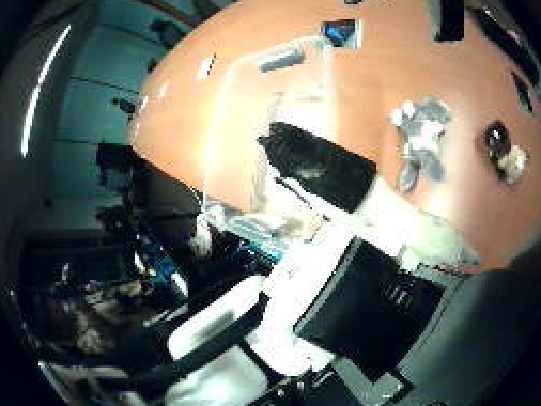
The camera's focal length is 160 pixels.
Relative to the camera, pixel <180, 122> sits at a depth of 88 centimeters.
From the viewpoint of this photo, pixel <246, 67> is 35 centimeters away.
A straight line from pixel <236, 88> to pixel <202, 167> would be 45 centimeters long.
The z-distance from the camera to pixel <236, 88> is 38 centimeters.
